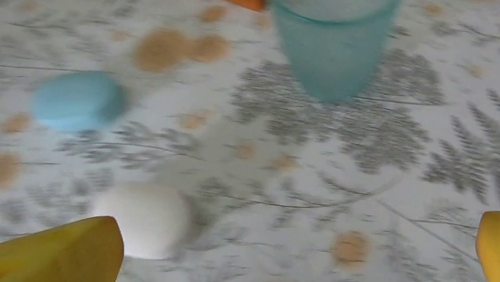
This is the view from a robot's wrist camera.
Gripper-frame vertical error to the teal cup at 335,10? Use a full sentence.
In the end effector frame, the vertical misalignment between the approach axis and the teal cup at 335,10 is 29 millimetres up.
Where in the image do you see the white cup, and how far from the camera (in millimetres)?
I can't find the white cup in this picture.
